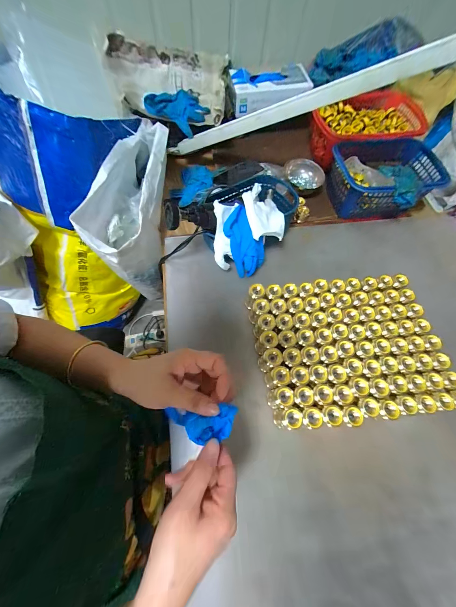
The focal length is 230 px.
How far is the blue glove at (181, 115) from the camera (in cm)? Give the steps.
Opposite edges: (148, 93), (202, 125)
Physical size: about 18.5 cm
Size in the image = sqrt((202 - 148)^2 + (125 - 93)^2) = 63 px
Depth = focal length * physical size / size in the image = 230 * 18.5 / 63 = 67.5 cm
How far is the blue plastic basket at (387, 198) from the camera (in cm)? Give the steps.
Opposite edges: (325, 183), (449, 176)
Physical size: about 31.7 cm
Size in the image = sqrt((449 - 325)^2 + (183 - 176)^2) = 124 px
Depth = focal length * physical size / size in the image = 230 * 31.7 / 124 = 58.8 cm
